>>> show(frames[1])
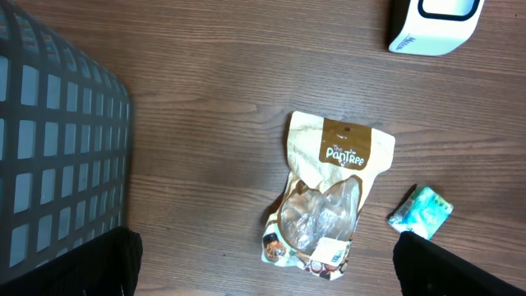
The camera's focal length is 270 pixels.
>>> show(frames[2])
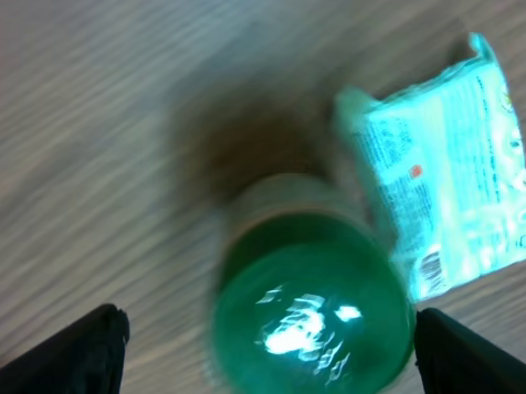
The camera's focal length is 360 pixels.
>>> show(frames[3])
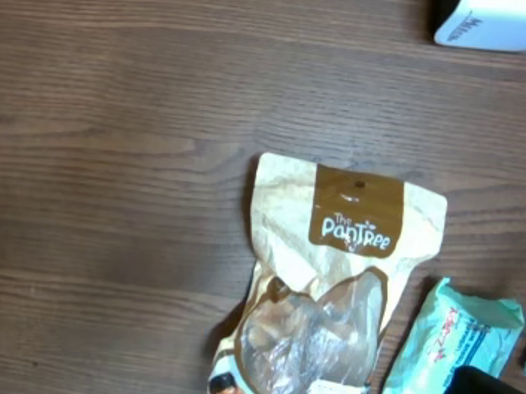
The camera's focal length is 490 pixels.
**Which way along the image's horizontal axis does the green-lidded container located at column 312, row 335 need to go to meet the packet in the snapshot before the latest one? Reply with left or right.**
Right.

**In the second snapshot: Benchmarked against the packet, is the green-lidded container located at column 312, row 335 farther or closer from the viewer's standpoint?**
Closer.

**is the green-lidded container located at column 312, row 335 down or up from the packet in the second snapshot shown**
Down.

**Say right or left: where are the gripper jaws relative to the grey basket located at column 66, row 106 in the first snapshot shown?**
Right.

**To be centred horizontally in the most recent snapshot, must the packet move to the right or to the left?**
Left.

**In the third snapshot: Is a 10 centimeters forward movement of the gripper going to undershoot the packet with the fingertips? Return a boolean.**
True

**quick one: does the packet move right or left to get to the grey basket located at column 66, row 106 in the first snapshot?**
Left.

